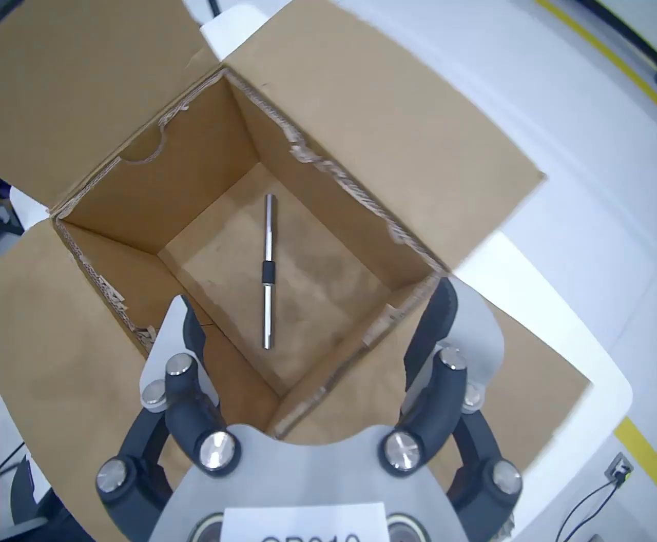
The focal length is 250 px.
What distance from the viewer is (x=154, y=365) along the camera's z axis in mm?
84

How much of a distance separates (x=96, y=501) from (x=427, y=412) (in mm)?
273

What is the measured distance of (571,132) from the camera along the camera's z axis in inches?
42.22

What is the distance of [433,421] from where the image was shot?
6.3cm

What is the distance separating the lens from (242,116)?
0.309m

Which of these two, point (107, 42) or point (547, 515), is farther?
point (547, 515)

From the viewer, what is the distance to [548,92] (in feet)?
3.648

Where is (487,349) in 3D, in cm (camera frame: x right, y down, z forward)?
(5.2, 2.6, 7.6)

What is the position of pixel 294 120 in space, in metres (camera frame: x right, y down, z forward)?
(-0.026, -0.139, 0.235)

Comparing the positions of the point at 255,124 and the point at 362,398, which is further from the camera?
the point at 255,124

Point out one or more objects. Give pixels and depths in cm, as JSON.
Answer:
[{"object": "floor", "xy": [582, 205], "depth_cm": 101.4}]

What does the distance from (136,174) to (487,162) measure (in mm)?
355

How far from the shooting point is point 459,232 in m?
0.209

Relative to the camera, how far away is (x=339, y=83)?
9.22 inches

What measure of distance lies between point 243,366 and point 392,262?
23.2cm

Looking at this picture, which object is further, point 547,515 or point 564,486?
point 547,515

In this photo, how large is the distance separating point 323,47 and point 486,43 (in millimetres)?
1571

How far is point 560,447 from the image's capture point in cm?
32.0
